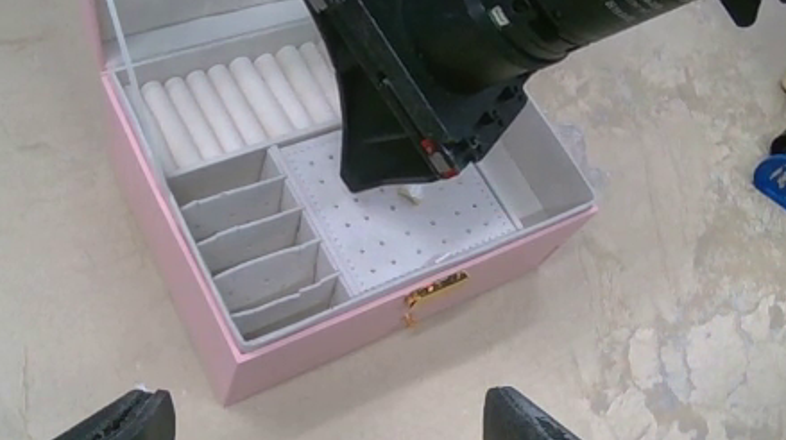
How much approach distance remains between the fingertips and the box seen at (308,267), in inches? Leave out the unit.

7.4

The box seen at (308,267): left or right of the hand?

left

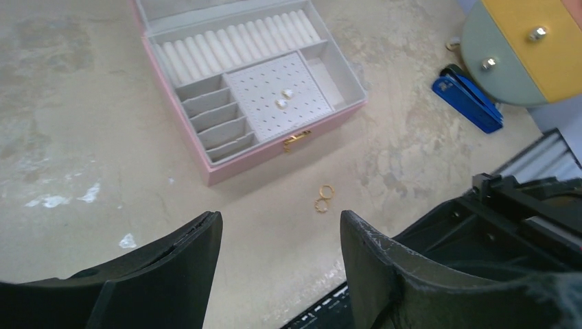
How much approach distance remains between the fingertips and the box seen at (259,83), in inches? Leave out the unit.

9.3

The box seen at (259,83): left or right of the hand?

left

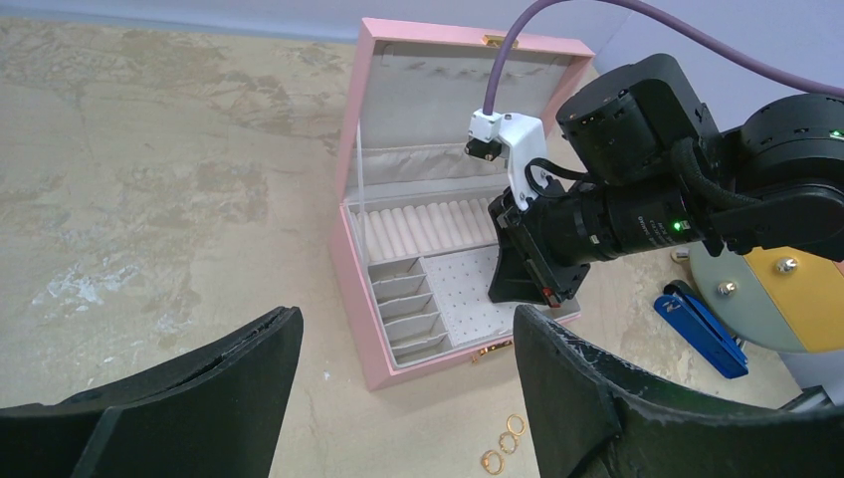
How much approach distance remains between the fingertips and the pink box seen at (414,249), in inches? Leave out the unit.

8.1

